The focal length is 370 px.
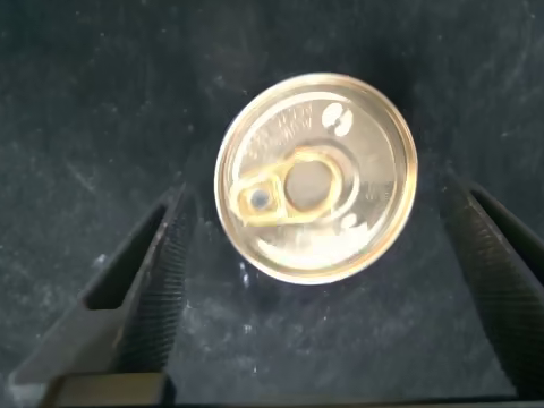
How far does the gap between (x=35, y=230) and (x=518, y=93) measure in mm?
206

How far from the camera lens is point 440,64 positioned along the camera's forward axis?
0.484 feet

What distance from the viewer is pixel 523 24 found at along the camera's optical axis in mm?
150

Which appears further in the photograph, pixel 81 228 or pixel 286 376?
pixel 286 376

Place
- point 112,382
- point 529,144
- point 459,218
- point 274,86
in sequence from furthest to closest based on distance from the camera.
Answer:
point 529,144 → point 274,86 → point 459,218 → point 112,382

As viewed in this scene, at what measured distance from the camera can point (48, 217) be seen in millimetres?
135

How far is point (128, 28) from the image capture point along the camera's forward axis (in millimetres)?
124

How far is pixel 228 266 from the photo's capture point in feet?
0.504

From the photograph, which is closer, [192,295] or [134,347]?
[134,347]

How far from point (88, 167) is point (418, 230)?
0.140 metres

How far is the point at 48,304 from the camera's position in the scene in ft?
0.470

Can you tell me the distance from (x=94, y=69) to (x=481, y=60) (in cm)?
15.1

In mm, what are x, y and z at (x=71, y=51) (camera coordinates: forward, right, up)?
(122, -66, 50)

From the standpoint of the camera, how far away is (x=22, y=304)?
14.1cm

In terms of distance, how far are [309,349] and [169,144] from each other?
0.112 m

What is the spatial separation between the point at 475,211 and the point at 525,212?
10.3 centimetres

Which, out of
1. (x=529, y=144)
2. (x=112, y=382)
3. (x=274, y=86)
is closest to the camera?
(x=112, y=382)

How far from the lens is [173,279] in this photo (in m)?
0.104

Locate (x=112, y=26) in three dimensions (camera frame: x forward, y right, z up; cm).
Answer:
(12.3, -5.3, 5.9)

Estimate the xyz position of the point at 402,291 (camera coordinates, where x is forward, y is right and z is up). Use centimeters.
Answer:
(17.4, 6.3, -4.2)

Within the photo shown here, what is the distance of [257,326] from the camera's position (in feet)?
0.537

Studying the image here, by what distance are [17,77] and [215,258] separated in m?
0.092

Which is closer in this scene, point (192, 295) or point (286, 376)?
point (192, 295)
